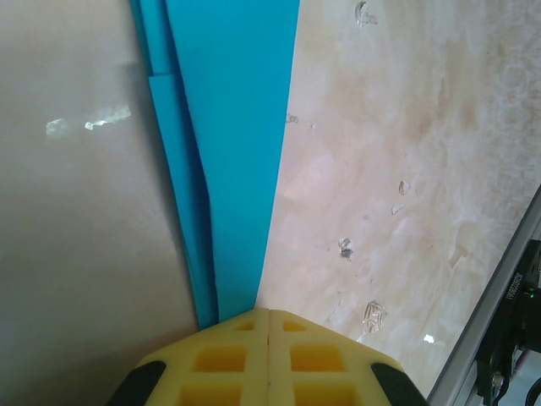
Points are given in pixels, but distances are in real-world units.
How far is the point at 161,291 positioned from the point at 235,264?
0.062 ft

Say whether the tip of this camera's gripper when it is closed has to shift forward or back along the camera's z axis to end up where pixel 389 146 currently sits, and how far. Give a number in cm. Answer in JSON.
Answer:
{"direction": "forward", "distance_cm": 3.9}

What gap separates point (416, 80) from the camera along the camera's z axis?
0.463ft

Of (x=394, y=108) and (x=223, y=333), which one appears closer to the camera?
(x=223, y=333)

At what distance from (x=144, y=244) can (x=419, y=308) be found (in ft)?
0.527

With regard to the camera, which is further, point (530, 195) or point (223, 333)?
point (530, 195)

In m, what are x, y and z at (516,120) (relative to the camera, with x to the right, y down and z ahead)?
(0.203, -0.069, 0.266)

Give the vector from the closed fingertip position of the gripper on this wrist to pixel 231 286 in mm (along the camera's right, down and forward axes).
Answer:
(-9, -14, -10)

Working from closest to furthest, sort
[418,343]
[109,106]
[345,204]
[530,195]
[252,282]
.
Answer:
[109,106], [252,282], [345,204], [418,343], [530,195]

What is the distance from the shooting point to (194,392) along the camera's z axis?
58 mm

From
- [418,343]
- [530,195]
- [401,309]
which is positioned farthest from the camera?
[530,195]

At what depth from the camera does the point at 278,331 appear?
7.6 cm

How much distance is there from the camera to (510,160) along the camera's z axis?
0.894ft

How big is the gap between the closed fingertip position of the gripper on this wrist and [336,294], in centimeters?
3.7

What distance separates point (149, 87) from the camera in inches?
2.58

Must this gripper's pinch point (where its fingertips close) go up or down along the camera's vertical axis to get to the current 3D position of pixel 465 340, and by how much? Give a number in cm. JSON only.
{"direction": "down", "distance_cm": 7.2}

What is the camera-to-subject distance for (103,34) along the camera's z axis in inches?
2.33

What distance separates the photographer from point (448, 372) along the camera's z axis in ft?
0.785

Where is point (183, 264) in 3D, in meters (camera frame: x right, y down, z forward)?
(-0.019, 0.013, 0.076)

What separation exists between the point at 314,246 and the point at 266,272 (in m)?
0.021

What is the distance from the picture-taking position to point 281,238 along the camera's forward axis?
9.7cm

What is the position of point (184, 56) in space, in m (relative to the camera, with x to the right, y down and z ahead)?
(-0.016, -0.030, 0.065)

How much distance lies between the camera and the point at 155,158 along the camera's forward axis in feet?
0.225

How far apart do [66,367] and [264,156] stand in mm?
61

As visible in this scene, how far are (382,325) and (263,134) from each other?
0.112 metres

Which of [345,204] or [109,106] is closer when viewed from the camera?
[109,106]

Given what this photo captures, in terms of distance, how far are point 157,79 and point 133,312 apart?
1.88 inches
